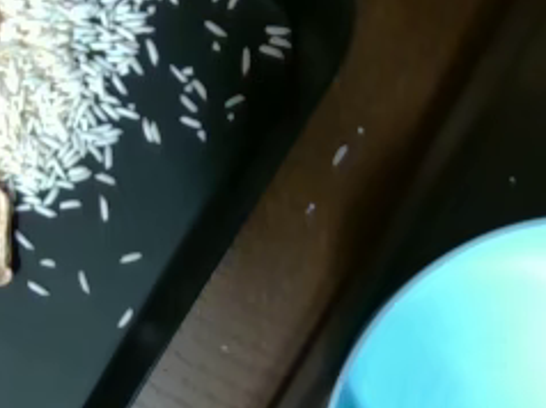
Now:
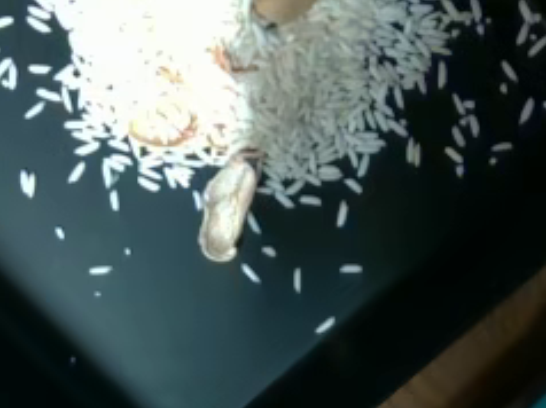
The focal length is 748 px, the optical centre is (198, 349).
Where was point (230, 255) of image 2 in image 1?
[8, 277]
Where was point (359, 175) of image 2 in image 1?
[106, 167]
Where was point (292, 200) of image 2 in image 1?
[52, 209]
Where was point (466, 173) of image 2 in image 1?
[208, 135]
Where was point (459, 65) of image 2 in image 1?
[166, 37]
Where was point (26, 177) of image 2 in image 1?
out of view
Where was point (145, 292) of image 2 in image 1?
out of view
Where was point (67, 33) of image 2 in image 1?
out of view
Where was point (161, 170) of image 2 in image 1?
out of view
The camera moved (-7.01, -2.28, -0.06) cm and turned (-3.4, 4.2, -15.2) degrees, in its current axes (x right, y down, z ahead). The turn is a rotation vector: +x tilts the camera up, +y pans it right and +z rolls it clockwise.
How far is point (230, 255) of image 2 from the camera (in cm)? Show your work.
Match in image 1: (8, 277)
Lens distortion: small
Corrected for the turn = (8, 277) rotated by (3.4, -4.2, 15.2) degrees = (-21, 174)
Shift in x = -21 - 230 = -251 px
Pixels from centre = -21 - 198 = -219 px
Depth = (focal length · move right - pixels from centre · move ahead) / shift = (748 · (-7.01) - (-219) · (-0.06)) / (-251) = (-5243.48 - 13.14) / (-251) = -5256.62 / (-251) = 20.9 cm
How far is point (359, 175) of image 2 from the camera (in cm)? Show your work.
Match in image 1: (106, 167)
Lens distortion: small
Corrected for the turn = (106, 167) rotated by (3.4, -4.2, 15.2) degrees = (107, 92)
Shift in x = 107 - 359 = -252 px
Pixels from centre = 107 - 198 = -91 px
Depth = (focal length · move right - pixels from centre · move ahead) / shift = (748 · (-7.01) - (-91) · (-0.06)) / (-252) = (-5243.48 - 5.46) / (-252) = -5248.94 / (-252) = 20.8 cm
